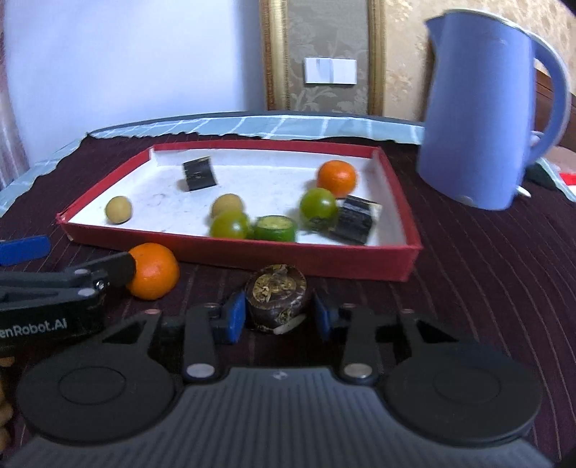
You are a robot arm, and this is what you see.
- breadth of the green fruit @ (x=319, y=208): 31 millimeters
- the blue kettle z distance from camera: 227 millimeters
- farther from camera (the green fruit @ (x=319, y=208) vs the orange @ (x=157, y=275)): the green fruit
